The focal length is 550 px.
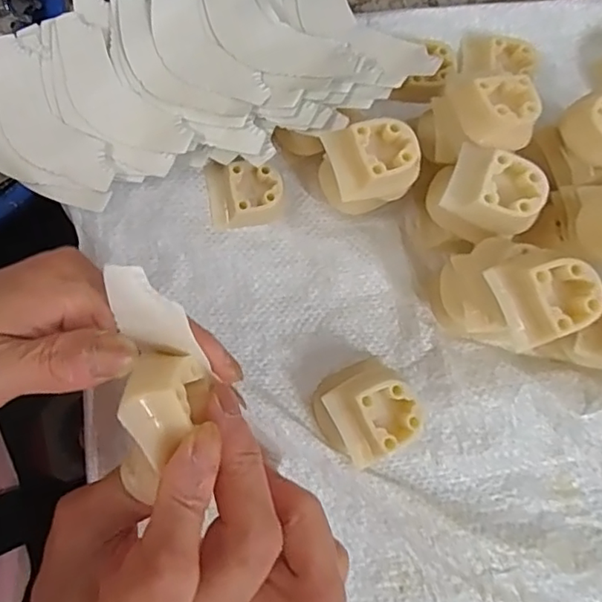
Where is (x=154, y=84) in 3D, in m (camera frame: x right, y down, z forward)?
(-0.085, -0.126, 0.295)

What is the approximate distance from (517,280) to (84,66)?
0.835ft

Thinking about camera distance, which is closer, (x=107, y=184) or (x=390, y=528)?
(x=107, y=184)

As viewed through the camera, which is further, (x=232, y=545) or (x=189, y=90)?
(x=189, y=90)

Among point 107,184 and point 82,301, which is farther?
point 107,184

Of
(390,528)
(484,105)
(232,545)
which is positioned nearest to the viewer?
(232,545)

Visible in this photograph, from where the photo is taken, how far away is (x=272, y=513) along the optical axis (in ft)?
0.62

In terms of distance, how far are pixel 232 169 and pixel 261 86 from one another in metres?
0.05

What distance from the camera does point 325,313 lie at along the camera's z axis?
1.079 ft

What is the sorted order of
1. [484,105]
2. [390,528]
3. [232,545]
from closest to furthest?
1. [232,545]
2. [484,105]
3. [390,528]

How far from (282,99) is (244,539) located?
205mm

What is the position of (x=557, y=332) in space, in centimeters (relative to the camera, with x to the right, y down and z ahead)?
(10.5, 0.8, 27.5)

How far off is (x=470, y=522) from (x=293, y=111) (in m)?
0.23

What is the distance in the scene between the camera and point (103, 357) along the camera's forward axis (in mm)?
178

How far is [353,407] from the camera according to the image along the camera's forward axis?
0.989ft

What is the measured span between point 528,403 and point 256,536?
0.20m

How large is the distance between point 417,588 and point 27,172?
0.30 m

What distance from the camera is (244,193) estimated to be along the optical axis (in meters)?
0.31

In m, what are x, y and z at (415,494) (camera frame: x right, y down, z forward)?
(0.052, 0.092, 0.326)

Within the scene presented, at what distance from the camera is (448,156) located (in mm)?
312

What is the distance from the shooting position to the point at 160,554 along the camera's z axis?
16.9 centimetres

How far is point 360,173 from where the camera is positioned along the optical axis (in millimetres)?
277

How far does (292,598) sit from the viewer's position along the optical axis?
19.7 cm
